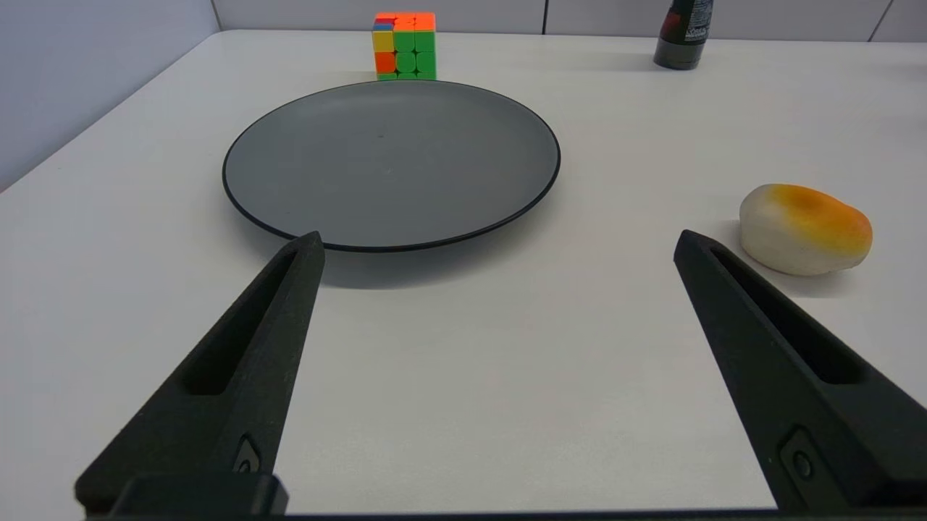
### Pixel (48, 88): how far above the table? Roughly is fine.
It's 34mm up.

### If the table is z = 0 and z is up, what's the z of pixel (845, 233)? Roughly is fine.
It's 30mm up.

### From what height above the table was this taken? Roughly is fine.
It's 179mm up.

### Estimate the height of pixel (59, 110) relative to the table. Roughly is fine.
It's 18mm up.

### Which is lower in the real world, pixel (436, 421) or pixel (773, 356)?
Pixel (436, 421) is lower.

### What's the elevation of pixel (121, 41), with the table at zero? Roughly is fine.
Its height is 39mm.

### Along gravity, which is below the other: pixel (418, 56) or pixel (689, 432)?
It's pixel (689, 432).

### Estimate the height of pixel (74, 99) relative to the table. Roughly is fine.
Its height is 19mm.

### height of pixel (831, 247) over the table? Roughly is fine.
It's 24mm up.

